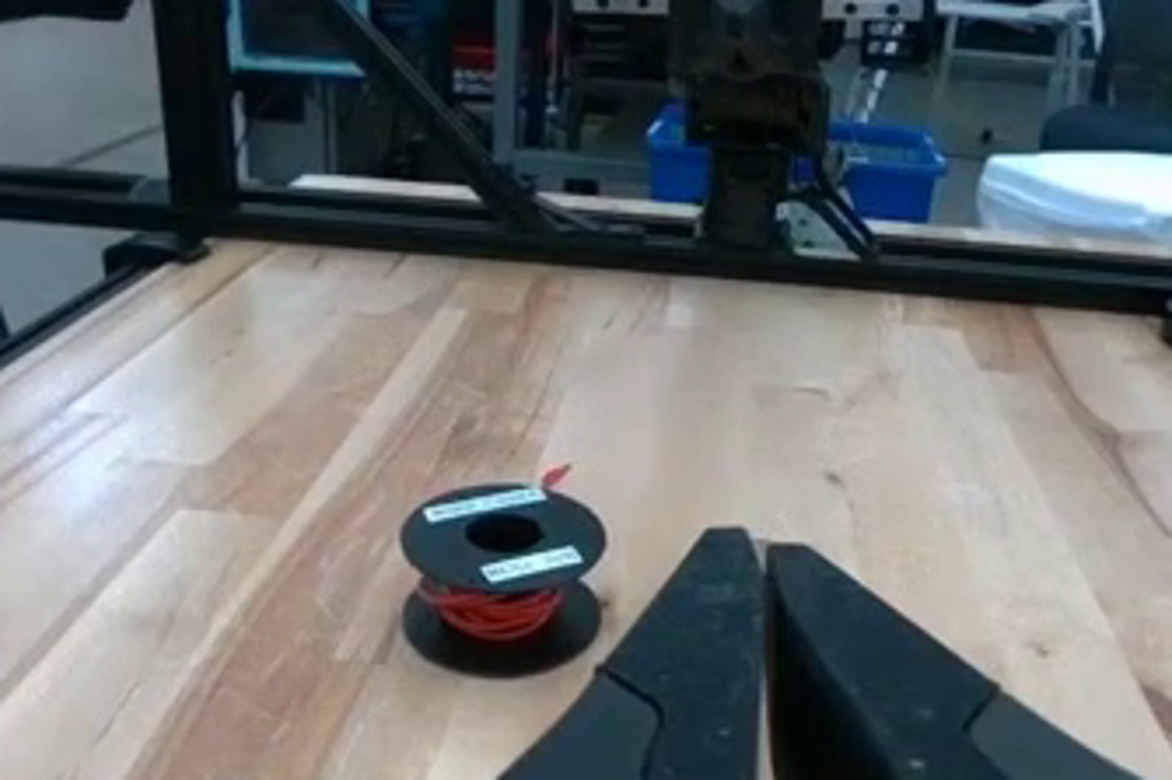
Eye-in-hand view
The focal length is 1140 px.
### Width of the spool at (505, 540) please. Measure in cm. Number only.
5.0

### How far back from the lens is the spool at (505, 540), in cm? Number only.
38.3

